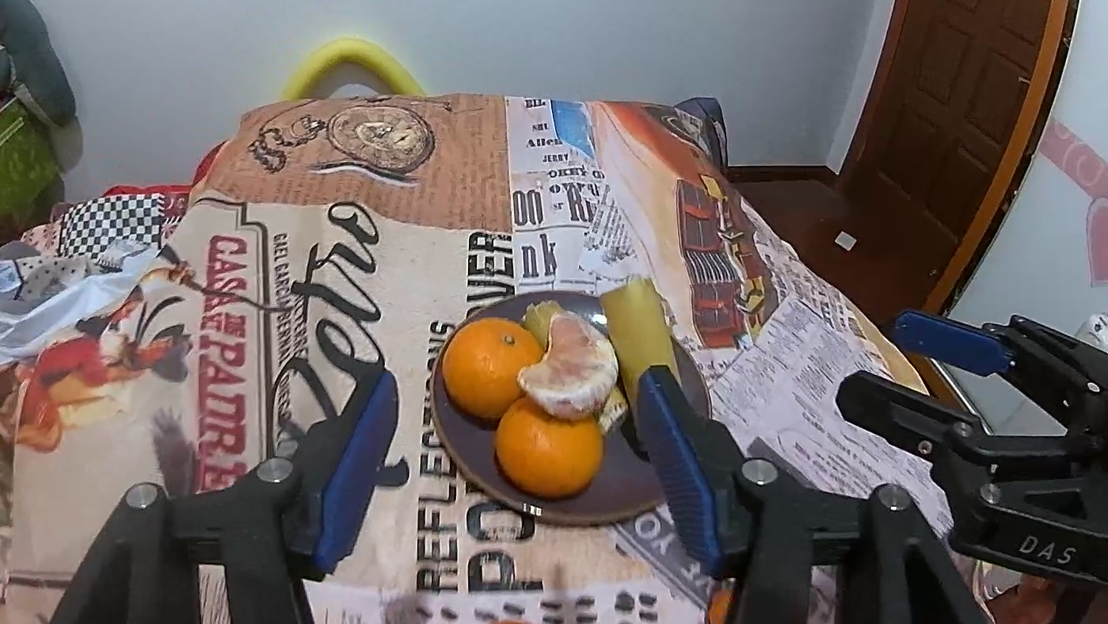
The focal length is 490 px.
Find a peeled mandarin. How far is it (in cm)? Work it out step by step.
Location: (573, 365)
Opposite edges: (545, 354), (612, 392)
Size in the image = √((612 − 545)² + (392 − 354)²) = 77 px
Actual size ≈ 4.5 cm
Distance = focal length × actual size / size in the image = 490 × 4.5 / 77 = 28.6 cm
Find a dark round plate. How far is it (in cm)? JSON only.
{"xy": [629, 492], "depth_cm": 26.6}
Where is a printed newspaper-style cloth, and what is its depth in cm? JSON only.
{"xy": [266, 295], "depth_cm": 36.7}
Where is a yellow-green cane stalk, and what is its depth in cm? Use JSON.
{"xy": [640, 330], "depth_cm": 28.7}
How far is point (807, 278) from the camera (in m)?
0.466
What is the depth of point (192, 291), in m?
0.334
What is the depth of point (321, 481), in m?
0.077
